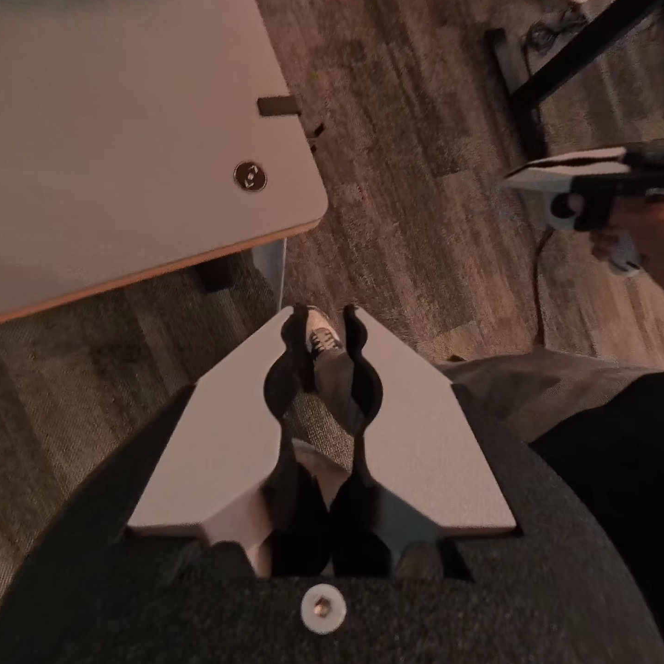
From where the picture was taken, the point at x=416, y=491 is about 6.8 centimetres away.
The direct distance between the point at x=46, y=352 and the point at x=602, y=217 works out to 112.6 centimetres.
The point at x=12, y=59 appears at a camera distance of 35.1 centimetres.
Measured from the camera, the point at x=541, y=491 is 6.9 centimetres away.
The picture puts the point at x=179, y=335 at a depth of 101.3 centimetres.
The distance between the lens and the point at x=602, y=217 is 35.3 centimetres.
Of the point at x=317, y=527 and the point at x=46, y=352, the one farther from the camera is the point at x=46, y=352.
